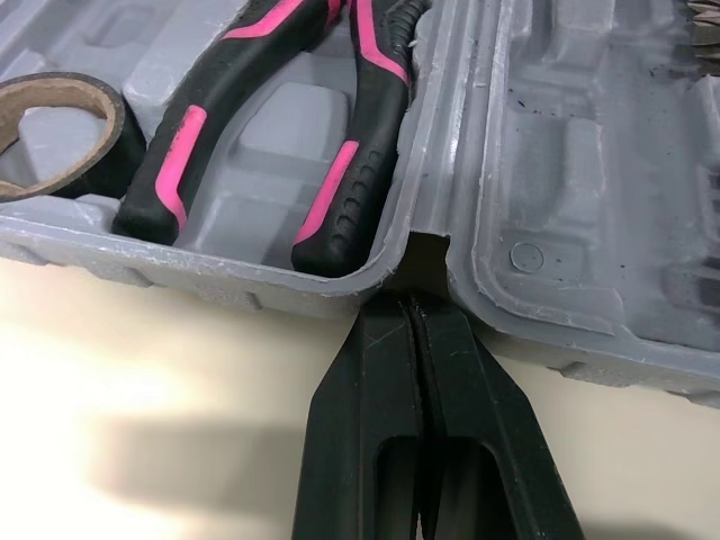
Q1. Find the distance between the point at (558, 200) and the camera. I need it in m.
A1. 0.107 m.

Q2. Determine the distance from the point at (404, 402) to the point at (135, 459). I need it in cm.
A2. 6.8 cm.

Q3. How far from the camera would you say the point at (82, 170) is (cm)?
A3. 9.7 cm.

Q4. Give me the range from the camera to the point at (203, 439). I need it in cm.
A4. 9.7 cm.

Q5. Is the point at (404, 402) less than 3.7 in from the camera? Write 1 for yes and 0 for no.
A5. 1

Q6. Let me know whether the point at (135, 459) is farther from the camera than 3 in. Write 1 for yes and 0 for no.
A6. 1

